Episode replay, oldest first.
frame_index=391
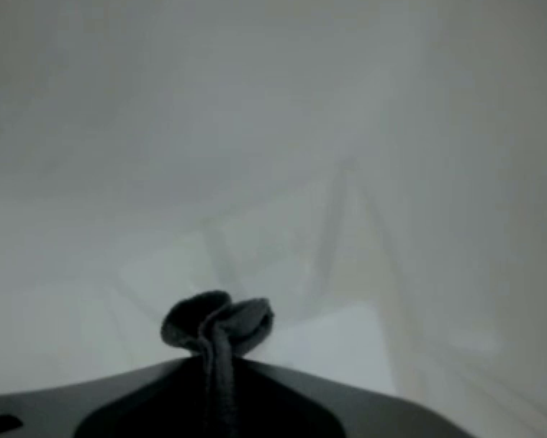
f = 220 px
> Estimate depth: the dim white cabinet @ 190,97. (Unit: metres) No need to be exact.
0.14 m
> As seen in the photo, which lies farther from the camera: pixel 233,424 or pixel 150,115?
pixel 150,115
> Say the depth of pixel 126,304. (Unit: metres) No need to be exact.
0.12 m
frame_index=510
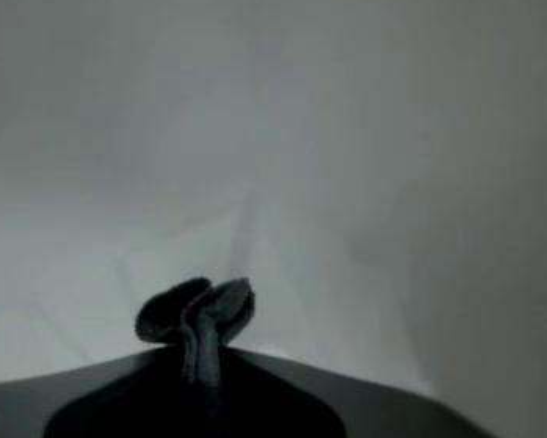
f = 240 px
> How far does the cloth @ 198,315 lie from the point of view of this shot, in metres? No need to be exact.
0.10 m
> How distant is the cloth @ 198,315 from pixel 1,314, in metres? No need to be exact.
0.18 m
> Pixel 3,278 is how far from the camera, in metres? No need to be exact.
0.10 m
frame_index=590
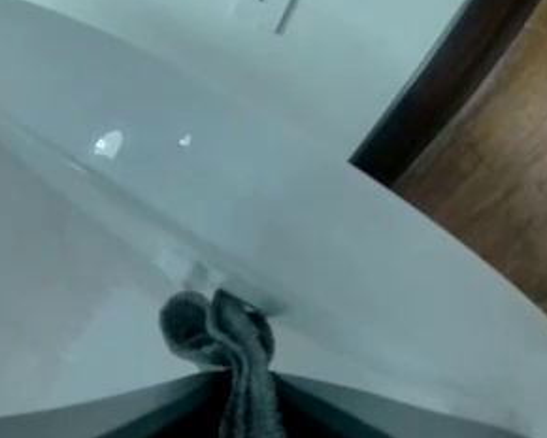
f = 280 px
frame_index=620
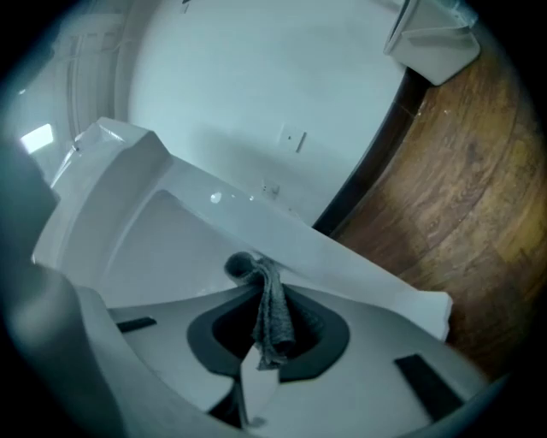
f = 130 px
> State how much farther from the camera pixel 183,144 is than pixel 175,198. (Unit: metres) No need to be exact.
0.58 m
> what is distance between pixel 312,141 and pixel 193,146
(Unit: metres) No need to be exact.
0.70 m
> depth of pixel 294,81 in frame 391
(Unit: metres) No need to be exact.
0.16 m
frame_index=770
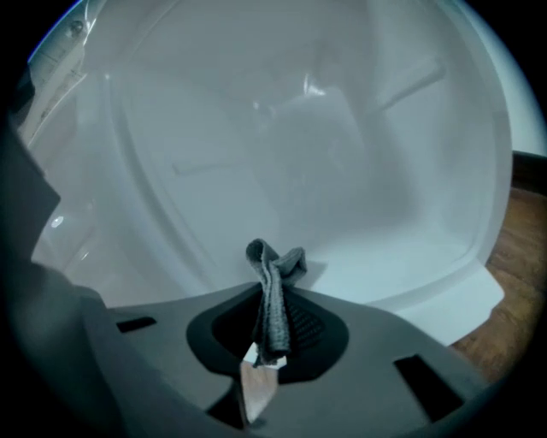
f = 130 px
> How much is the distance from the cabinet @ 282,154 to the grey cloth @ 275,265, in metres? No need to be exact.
0.16 m
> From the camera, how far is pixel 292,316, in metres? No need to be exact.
0.07 m
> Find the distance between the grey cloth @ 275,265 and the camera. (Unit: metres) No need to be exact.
0.11 m
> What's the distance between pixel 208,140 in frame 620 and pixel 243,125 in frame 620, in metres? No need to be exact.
0.25 m
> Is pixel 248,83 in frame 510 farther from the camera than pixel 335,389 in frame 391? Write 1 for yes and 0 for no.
1
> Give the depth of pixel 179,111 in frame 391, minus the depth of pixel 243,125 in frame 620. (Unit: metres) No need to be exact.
-0.36 m
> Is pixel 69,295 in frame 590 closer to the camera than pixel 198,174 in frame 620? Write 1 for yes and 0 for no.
0
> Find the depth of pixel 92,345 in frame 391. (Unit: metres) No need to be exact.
0.11 m
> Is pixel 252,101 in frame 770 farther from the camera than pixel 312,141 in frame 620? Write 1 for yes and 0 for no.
0
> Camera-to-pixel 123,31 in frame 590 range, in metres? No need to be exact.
0.50 m
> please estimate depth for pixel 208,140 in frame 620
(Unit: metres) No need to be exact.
0.60 m
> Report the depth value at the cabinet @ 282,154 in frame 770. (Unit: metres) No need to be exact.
0.18 m
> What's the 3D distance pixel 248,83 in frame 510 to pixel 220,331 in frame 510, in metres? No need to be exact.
0.16 m
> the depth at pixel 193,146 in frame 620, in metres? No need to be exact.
0.67 m
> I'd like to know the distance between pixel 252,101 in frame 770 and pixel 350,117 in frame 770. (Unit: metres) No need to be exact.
0.15 m
